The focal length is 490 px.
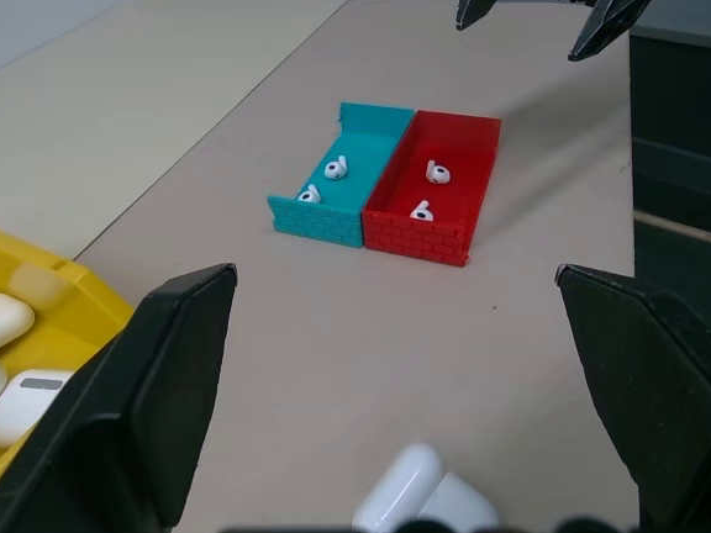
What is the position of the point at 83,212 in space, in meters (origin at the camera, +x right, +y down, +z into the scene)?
(-0.222, -0.044, 0.390)

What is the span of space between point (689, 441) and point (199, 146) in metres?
0.446

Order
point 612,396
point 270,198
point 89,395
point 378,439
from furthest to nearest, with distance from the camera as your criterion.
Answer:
point 270,198
point 378,439
point 612,396
point 89,395

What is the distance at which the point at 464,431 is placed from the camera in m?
0.237

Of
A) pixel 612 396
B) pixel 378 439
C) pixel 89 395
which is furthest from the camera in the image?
pixel 378 439

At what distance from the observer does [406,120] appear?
40.4 cm

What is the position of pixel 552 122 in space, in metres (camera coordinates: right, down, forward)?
(0.170, -0.124, 0.415)

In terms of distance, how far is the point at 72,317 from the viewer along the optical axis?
26.5 cm

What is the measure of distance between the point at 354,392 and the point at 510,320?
0.098m

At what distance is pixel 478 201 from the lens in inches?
13.60

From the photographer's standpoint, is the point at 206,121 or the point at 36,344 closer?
the point at 36,344

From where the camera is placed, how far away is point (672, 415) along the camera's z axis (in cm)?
6.9

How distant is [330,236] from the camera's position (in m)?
0.335

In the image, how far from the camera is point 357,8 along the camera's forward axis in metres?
0.662

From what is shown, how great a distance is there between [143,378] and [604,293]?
0.250ft

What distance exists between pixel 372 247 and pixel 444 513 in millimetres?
177

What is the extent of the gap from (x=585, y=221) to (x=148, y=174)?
1.157 feet

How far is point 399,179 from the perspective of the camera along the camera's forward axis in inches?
14.81

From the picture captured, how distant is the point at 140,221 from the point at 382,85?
0.896 feet

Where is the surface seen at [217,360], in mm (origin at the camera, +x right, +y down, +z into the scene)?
(-26, 18, 91)

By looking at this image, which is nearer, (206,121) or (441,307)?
(441,307)

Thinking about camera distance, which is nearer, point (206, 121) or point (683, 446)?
point (683, 446)

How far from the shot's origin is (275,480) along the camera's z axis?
0.229 metres
